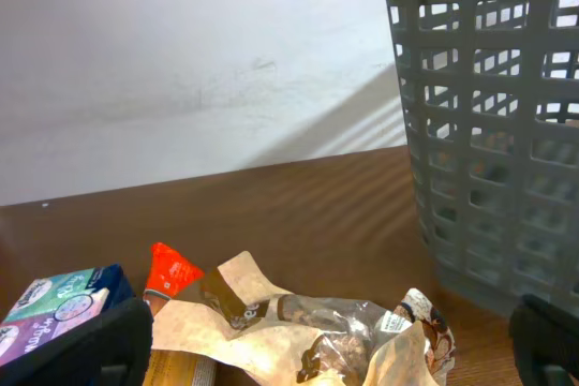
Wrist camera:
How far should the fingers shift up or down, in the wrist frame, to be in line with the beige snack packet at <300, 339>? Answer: down 11.7 centimetres
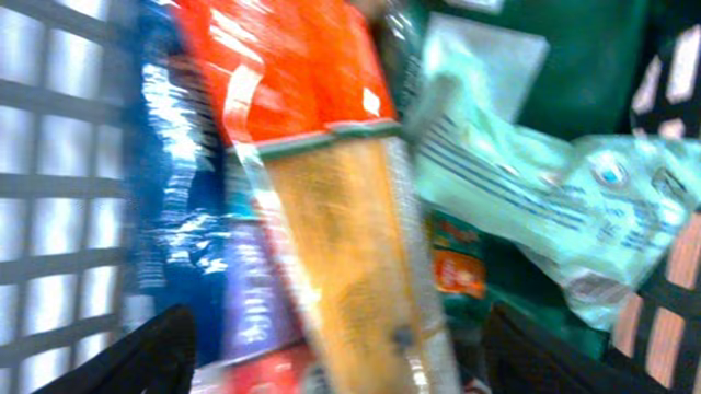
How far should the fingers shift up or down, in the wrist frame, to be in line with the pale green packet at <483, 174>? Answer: up 2.0 centimetres
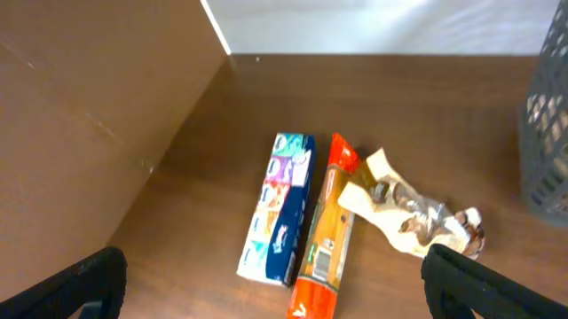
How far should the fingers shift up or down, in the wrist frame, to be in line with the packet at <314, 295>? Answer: down 25.7 centimetres
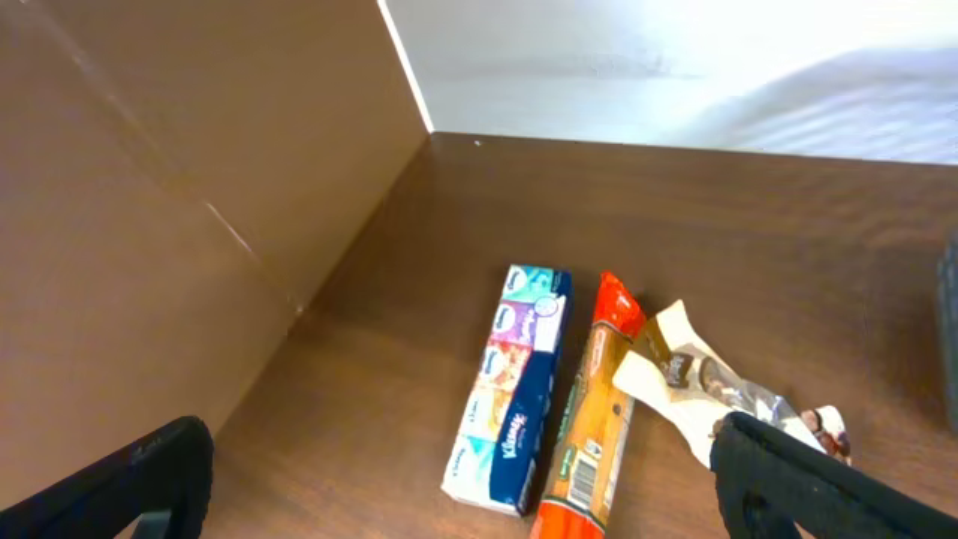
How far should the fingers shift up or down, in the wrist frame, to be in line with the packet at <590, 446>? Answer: down 26.5 centimetres
